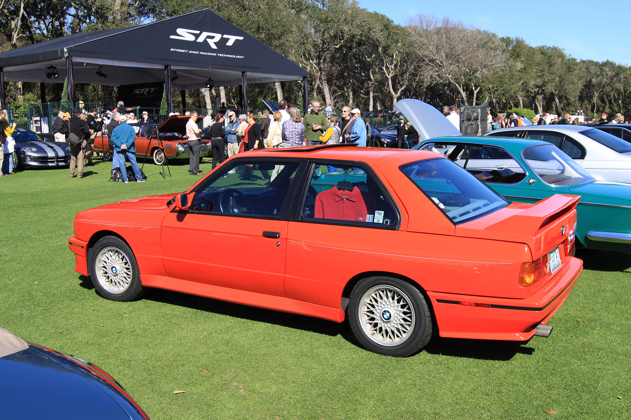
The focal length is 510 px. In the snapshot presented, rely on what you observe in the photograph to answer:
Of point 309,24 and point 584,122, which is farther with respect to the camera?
point 309,24

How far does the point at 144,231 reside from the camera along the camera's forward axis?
188 inches

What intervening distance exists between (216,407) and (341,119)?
13.0 metres

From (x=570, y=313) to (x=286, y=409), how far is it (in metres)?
3.05

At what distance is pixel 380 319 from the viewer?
12.7ft

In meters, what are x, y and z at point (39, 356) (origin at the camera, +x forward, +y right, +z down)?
(2.45, -1.33, 0.71)

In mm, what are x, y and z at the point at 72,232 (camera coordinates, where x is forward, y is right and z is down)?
(8047, -3837, 356)

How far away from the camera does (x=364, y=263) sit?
12.5 feet

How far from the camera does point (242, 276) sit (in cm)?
432

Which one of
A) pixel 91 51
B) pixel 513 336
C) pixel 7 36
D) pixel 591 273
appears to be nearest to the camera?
pixel 513 336

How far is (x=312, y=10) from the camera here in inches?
1929

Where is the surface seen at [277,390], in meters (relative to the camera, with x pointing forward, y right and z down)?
(3.47, -0.26, 1.23)

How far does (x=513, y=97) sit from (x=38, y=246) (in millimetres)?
58046

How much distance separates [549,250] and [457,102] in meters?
58.6

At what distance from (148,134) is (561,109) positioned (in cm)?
7257

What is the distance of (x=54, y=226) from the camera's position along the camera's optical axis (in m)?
8.50

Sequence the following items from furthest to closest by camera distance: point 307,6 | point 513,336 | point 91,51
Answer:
point 307,6, point 91,51, point 513,336

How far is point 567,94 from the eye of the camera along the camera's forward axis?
226 feet

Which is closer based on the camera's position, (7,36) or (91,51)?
(91,51)

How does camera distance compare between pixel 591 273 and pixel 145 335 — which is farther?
pixel 591 273

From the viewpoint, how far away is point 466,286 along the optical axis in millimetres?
3500

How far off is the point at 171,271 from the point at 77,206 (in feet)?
22.0

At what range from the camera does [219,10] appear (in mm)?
38031
